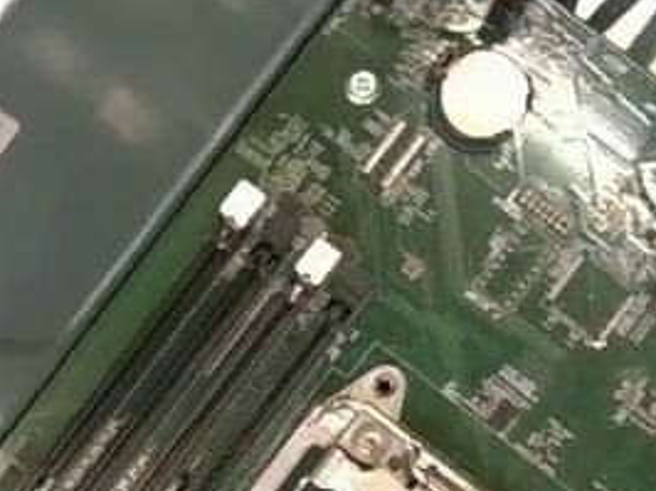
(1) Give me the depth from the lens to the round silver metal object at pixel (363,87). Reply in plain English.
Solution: Close to 22.6 centimeters.
